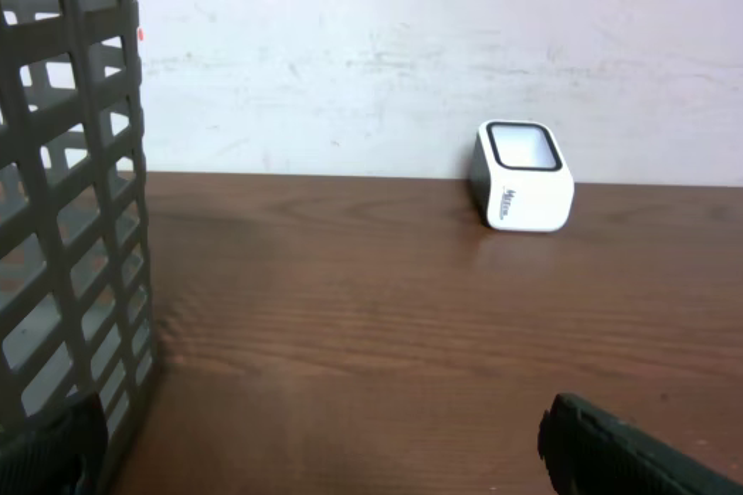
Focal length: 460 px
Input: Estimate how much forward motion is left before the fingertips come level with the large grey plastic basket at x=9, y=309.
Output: Around 4.5 cm to go.
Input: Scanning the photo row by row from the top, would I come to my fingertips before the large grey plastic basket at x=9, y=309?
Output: No.
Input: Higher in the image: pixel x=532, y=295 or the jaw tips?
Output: Pixel x=532, y=295 is higher in the image.
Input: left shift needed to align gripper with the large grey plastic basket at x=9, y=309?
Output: yes
